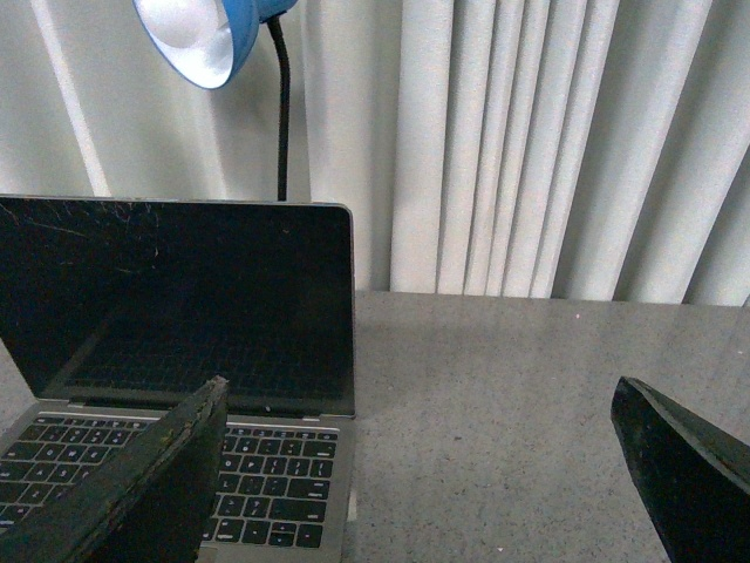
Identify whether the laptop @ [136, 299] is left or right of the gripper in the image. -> left
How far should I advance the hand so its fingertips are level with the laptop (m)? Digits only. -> 0.231
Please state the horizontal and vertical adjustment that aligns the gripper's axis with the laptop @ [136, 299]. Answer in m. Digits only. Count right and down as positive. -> -0.195, 0.119
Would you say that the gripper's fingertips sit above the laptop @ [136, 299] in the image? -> no
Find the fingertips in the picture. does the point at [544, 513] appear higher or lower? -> lower
